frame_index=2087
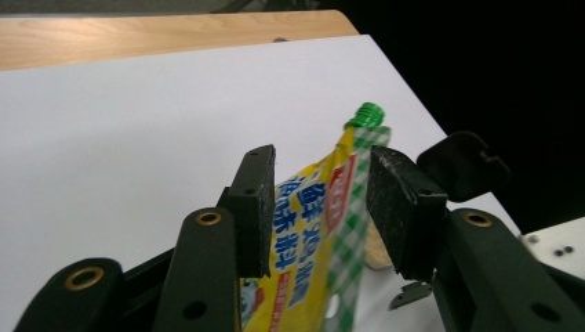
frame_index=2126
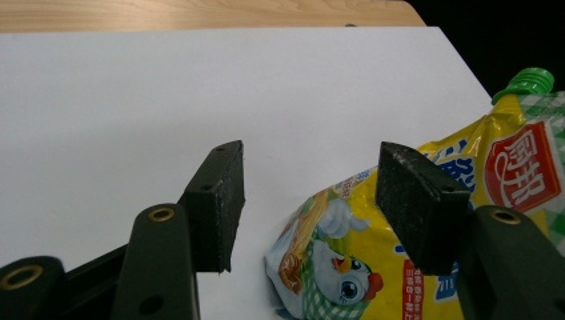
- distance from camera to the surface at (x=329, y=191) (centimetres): 21.0
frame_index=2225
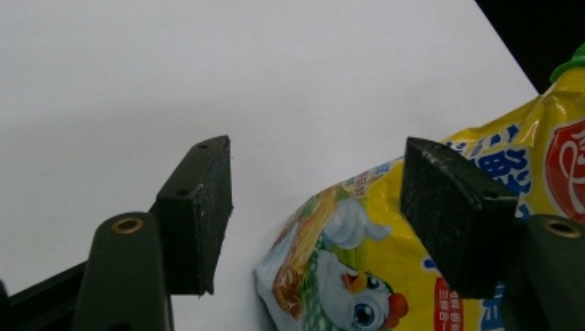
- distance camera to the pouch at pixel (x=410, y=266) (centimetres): 14.8
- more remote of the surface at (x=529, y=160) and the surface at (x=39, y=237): surface at (x=39, y=237)
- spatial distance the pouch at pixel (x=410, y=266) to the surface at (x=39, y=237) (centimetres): 18.4
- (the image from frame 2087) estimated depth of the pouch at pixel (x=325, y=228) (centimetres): 15.4
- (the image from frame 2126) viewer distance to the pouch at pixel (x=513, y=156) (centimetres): 11.9
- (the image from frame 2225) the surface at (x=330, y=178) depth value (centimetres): 28.5
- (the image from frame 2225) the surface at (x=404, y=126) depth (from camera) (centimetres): 35.8
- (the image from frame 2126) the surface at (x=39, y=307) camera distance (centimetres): 4.8
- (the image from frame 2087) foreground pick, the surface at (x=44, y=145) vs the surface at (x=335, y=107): surface at (x=44, y=145)
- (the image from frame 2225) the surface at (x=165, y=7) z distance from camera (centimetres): 27.3
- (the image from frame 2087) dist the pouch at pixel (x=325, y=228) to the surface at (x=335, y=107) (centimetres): 34.5
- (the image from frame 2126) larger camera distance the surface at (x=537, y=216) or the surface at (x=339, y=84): surface at (x=339, y=84)
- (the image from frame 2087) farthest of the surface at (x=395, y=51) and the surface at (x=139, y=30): surface at (x=395, y=51)
